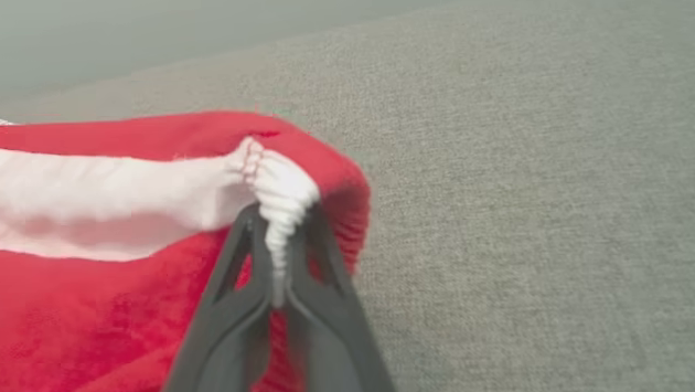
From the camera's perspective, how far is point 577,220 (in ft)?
0.54

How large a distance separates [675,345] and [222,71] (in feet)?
0.81

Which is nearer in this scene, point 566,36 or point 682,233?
point 682,233

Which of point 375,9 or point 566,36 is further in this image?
point 375,9

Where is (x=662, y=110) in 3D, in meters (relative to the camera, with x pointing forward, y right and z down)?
(0.193, 0.103, -0.029)

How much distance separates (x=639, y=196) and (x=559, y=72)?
7.3 centimetres

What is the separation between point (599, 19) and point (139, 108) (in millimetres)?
229

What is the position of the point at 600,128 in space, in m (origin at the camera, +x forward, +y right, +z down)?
(0.192, 0.083, -0.023)

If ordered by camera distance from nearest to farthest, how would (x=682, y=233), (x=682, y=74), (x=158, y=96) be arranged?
(x=682, y=233) → (x=682, y=74) → (x=158, y=96)

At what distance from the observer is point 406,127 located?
21.5cm

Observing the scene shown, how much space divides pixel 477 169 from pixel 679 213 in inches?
2.23

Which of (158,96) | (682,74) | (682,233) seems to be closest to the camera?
(682,233)

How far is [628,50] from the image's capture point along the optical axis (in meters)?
0.23

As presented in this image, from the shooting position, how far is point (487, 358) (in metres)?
0.14

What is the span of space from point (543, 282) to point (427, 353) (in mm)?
37

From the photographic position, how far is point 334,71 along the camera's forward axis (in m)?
0.27

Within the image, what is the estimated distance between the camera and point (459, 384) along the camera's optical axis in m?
0.14

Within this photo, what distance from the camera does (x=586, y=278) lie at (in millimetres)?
151

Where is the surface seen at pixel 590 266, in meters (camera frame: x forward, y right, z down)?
(0.154, 0.063, 0.018)

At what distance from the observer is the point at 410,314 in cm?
15.2

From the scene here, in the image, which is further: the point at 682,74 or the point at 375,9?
the point at 375,9

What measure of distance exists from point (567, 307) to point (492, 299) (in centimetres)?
1.8

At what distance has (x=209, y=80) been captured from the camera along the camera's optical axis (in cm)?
29.6
